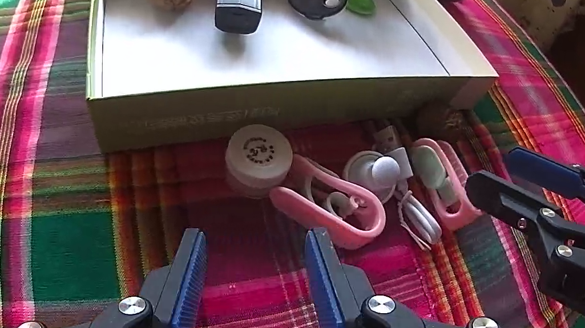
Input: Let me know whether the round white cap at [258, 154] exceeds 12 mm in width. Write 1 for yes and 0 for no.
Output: 1
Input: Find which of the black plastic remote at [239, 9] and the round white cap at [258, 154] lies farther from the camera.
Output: The black plastic remote
